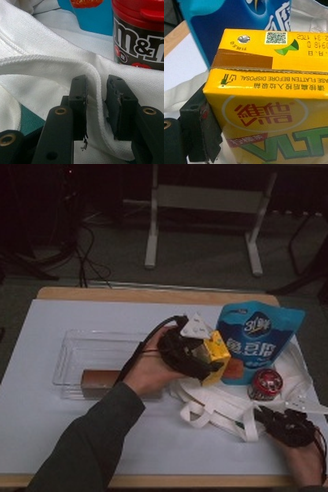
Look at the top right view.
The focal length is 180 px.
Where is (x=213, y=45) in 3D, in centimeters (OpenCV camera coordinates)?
(-2.4, -2.7, 13.5)

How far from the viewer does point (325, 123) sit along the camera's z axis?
0.07 meters

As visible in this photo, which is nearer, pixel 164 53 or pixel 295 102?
pixel 295 102

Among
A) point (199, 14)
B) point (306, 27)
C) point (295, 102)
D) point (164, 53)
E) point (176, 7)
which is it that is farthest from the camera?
point (176, 7)

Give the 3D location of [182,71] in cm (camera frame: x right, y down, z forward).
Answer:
(-13.2, -2.3, 38.5)

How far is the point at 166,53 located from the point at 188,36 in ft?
0.23

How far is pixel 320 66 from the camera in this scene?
2.85 inches

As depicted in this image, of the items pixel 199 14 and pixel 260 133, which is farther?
pixel 199 14

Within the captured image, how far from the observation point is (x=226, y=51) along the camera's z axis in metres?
0.08

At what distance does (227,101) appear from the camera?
0.240 feet

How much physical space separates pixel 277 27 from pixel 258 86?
15.6 cm

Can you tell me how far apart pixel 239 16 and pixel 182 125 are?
0.336 feet

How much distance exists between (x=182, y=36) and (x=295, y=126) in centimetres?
47.3

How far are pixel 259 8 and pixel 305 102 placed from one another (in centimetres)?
12.7

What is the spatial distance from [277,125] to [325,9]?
0.26 metres

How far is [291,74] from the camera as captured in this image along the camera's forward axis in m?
0.07

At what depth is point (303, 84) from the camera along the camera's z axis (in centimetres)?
6.8

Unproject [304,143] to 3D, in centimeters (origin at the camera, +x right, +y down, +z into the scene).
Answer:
(3.0, 3.2, 8.9)

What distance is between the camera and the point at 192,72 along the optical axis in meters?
0.38

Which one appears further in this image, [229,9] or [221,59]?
[229,9]

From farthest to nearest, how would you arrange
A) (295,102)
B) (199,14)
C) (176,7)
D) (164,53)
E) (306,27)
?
(176,7) > (164,53) > (306,27) > (199,14) > (295,102)

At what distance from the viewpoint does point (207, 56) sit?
135 millimetres

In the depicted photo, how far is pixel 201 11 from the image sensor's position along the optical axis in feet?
0.38
